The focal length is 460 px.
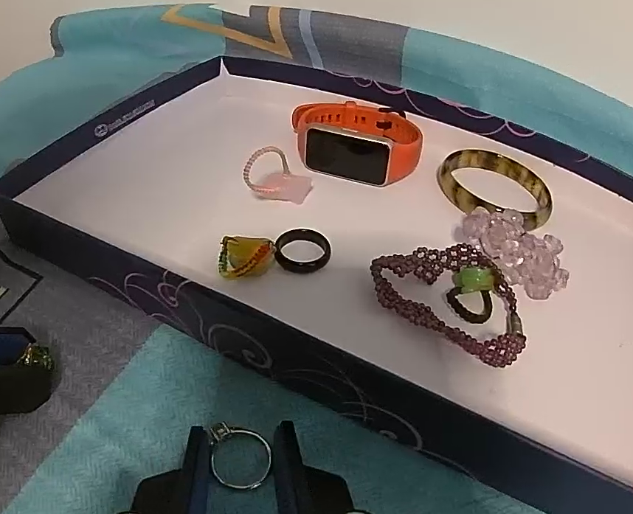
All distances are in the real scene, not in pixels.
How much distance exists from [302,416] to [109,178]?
6.53 inches

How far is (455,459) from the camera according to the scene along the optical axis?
113mm

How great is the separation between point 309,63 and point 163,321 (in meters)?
0.295

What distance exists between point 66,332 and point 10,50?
0.688 metres

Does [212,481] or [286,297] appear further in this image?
[286,297]

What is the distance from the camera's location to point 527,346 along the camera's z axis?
0.504 feet

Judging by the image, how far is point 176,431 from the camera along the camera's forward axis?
4.83 inches

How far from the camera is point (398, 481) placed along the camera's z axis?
0.116m

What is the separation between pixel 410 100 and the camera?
25.2cm

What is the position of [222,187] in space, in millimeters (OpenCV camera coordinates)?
(-45, -34, 215)

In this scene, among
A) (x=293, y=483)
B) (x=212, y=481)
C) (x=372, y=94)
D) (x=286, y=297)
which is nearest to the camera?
(x=293, y=483)

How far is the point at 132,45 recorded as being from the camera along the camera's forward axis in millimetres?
429

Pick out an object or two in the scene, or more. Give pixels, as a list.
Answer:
- silver ring (239,459)

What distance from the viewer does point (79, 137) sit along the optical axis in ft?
0.675

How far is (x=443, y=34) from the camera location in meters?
0.320

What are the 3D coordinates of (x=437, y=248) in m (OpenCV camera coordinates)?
(0.052, -0.005, 0.189)

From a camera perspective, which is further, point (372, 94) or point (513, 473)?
point (372, 94)

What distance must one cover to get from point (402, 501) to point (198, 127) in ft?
0.763
